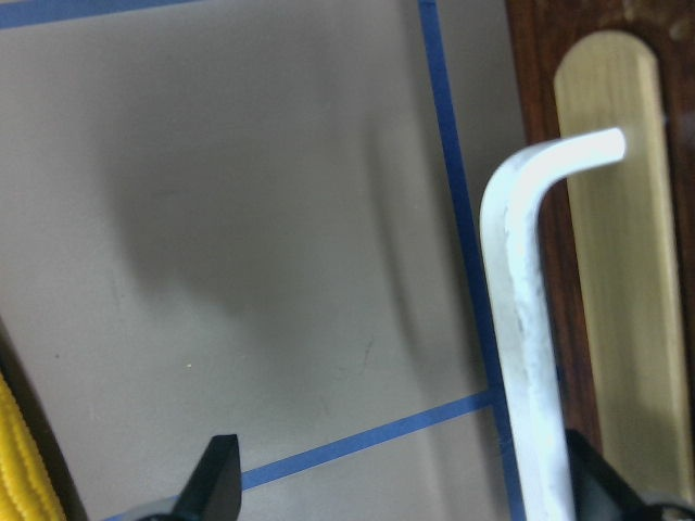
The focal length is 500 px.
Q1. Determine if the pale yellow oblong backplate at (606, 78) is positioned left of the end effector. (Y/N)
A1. N.

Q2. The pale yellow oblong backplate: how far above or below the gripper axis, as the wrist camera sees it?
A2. 11.0 cm up.

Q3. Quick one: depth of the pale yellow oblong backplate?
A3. 14.1 cm.

